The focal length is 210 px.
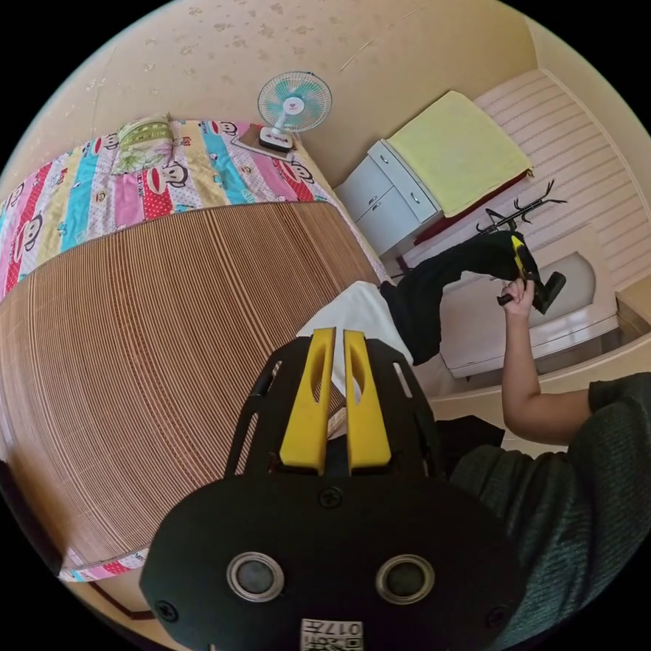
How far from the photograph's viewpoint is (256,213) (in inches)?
25.67

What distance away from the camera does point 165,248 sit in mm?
433

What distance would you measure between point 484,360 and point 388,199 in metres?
1.823

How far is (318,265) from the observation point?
0.692 m

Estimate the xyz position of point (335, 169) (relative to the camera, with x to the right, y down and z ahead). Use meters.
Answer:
(0.065, -1.426, 1.589)

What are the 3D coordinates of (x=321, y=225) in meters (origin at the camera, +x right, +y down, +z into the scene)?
(-0.022, -0.408, 0.800)

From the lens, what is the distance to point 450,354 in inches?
77.53

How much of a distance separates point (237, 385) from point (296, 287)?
0.323m

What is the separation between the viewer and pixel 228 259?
524mm

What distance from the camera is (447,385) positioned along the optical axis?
1875mm

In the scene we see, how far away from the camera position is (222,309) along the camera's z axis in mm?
465

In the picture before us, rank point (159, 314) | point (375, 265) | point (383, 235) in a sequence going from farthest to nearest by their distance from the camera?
point (383, 235) > point (375, 265) > point (159, 314)

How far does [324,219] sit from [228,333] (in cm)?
65.0

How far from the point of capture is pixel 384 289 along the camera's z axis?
1.975 feet

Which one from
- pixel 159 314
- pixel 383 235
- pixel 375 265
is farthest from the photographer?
pixel 383 235

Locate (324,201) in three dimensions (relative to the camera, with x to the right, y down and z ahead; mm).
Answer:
(-11, -602, 912)

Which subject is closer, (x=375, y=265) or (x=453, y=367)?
(x=375, y=265)

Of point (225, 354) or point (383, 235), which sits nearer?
point (225, 354)

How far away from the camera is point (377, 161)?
58.72 inches

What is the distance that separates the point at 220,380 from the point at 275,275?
0.326 m

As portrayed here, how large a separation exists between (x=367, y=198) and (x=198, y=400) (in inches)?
77.44

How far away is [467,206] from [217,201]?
1.693m
